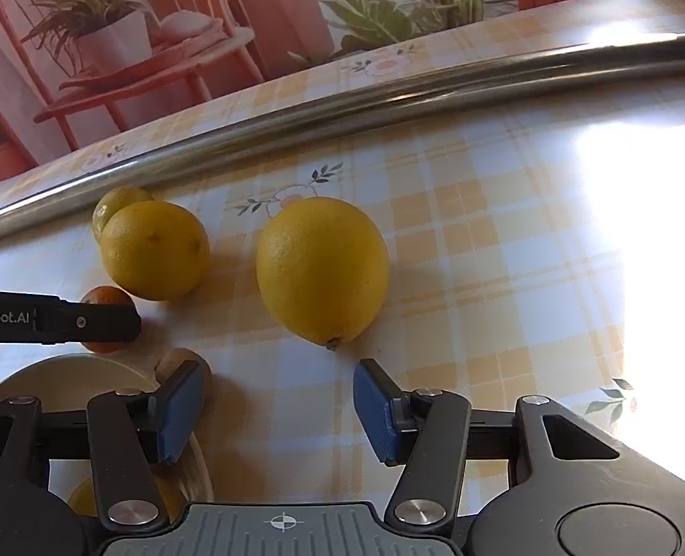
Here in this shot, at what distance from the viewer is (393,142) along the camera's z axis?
11.48 inches

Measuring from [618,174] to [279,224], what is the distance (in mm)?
174

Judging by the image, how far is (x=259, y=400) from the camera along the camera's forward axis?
0.666 feet

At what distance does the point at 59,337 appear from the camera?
169 mm

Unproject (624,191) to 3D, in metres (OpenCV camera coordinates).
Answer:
(0.142, -0.040, 0.211)

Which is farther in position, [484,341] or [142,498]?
[484,341]

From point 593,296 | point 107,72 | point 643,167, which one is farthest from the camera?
point 107,72

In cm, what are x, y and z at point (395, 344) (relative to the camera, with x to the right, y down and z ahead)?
(2.2, 2.8, 20.2)

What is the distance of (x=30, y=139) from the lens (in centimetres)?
79.8

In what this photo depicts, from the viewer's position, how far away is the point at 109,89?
0.73 meters

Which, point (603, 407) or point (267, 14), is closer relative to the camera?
point (603, 407)

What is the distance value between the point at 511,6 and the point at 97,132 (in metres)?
0.74

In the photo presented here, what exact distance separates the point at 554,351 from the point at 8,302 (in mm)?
205

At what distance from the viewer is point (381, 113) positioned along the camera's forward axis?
29.0cm

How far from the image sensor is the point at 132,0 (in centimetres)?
60.2

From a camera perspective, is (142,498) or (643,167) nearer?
(142,498)

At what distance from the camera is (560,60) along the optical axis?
0.26m

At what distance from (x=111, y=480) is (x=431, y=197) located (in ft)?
0.71

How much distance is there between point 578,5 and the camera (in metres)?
0.36

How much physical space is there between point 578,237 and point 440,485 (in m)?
0.17

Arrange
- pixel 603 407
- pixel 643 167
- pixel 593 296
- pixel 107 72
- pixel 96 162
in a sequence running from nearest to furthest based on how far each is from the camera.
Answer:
1. pixel 603 407
2. pixel 593 296
3. pixel 643 167
4. pixel 96 162
5. pixel 107 72

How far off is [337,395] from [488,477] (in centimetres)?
7.0

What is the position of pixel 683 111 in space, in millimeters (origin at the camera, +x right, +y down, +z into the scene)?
(212, -95, 230)
